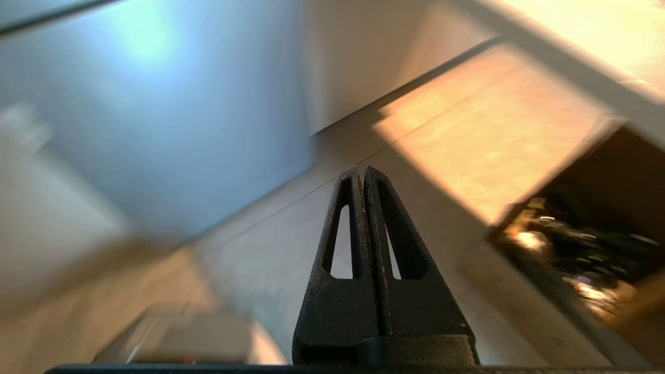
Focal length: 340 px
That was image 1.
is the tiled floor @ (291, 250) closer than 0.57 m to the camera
Nope.
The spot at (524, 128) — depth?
1.370 m.
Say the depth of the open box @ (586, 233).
1.057 m.
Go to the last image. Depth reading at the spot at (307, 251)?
1.125 m.
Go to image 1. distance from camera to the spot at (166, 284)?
1.095 m.
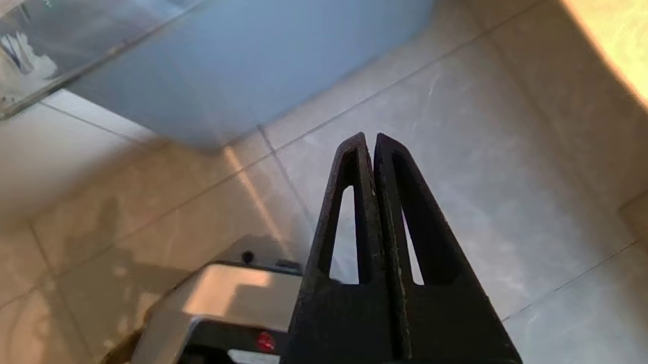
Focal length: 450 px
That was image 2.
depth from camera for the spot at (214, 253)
1.085 m.
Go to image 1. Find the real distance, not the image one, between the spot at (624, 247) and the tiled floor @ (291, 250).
1.091 m.
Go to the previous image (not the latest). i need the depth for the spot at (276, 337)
1.001 m.
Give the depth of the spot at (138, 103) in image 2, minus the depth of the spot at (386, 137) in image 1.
-0.729 m.
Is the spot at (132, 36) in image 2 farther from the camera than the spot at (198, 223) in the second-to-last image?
Nope.
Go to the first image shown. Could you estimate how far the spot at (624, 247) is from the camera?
1.081 m.
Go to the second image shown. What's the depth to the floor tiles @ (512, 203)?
1.017 m.
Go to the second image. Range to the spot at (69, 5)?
0.413 m.
